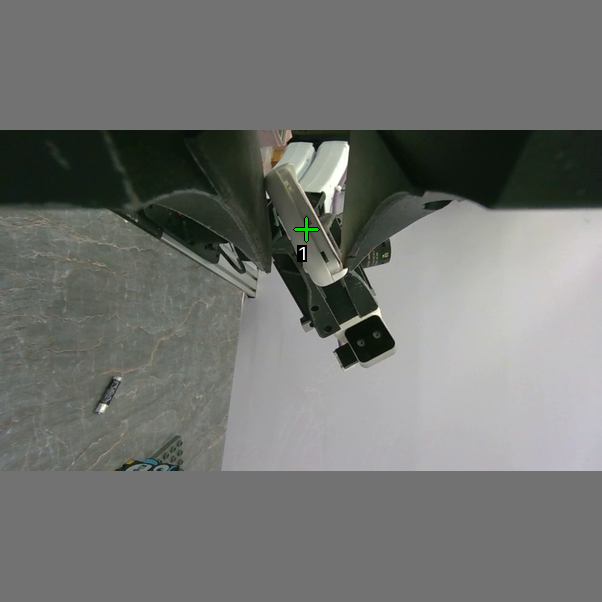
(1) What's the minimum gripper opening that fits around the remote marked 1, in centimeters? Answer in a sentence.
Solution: It measures about 1.4 cm.
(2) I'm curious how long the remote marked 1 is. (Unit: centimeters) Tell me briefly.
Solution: Probably 5.2 cm.
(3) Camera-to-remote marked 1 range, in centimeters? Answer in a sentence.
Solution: Its depth is about 12.3 cm.
